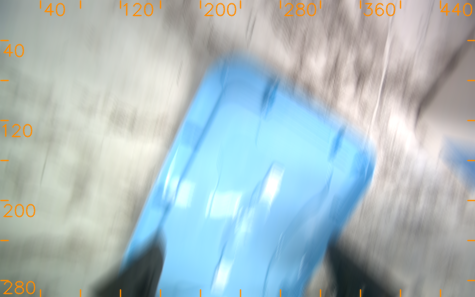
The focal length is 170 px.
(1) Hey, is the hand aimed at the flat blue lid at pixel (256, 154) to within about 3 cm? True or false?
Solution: True
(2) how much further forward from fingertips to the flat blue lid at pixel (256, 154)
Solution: Still 11.4 cm.
